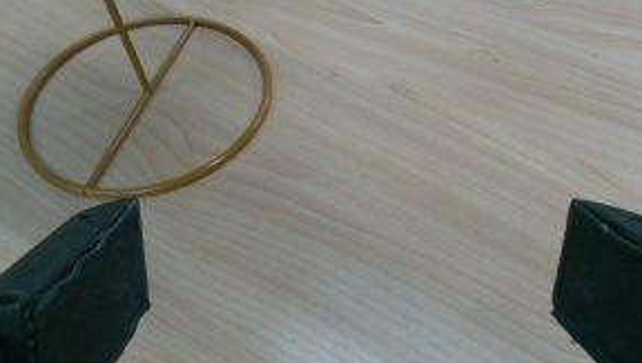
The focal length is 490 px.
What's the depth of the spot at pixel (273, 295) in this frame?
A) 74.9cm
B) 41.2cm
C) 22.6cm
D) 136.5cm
C) 22.6cm
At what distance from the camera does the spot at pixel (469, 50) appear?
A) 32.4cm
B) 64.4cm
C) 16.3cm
A) 32.4cm
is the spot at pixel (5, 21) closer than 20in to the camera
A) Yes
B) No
A) Yes
